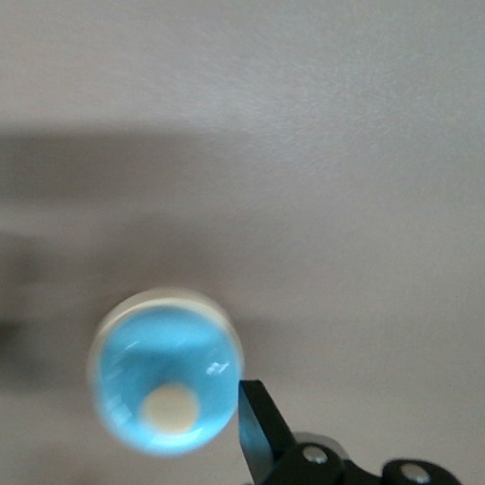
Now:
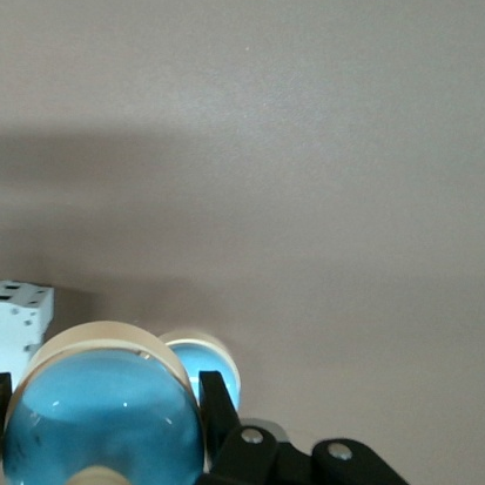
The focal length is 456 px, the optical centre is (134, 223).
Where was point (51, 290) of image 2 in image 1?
out of view
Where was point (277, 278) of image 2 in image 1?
[299, 213]
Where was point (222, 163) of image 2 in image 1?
[218, 41]
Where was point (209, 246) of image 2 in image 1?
[201, 165]
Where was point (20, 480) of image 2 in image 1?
moved
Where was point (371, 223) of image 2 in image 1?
[436, 130]
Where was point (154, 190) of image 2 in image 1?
[119, 83]
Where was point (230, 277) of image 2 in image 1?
[232, 212]
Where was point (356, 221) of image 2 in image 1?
[413, 126]
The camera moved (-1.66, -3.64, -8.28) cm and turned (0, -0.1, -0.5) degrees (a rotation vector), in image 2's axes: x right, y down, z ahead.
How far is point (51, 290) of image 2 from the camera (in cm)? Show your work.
Same point in image 1: out of view, so can't triangulate
Depth ≈ 27.2 cm
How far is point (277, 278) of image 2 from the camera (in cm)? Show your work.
Same point in image 1: (299, 213)
Lens distortion: small
Corrected for the turn = (299, 213) rotated by (0, 0.1, 0.5) degrees = (300, 214)
Parallax in y = 214 - 278 = -64 px
Pixels from centre = 214 - 223 = -9 px
Depth = (focal length × move down - pixels from centre × move ahead) / parallax = (456 × (-3.64) - (-9) × (-8.28)) / (-64) = (-1659.84 - 74.52) / (-64) = -1734.36 / (-64) = 27.1 cm
